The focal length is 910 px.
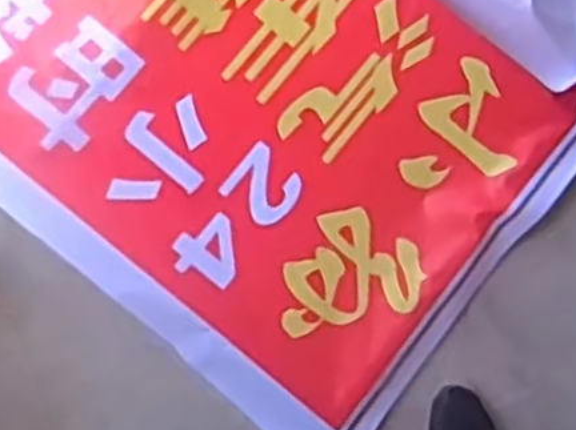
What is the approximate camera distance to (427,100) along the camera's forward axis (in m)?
1.345

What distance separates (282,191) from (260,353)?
0.234 meters

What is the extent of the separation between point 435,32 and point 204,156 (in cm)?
39.0

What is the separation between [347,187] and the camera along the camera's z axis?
135.6 centimetres

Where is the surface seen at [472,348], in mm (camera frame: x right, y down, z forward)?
(272, 193, 1362)

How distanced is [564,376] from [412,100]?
457 millimetres

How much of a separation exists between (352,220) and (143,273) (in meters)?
0.313

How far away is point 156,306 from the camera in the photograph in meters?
1.309

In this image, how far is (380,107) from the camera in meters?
1.346

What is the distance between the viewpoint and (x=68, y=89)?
1281 mm

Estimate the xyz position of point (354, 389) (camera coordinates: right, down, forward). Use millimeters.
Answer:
(95, 247, 1337)

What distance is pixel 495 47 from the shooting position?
1.339m

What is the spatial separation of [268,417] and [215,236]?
10.51 inches

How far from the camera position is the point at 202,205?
4.358 ft

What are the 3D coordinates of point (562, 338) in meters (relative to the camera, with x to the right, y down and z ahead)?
(0.401, 0.179, 1.348)

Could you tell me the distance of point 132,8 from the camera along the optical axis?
1.295 metres

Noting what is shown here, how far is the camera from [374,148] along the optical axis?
1.351 metres
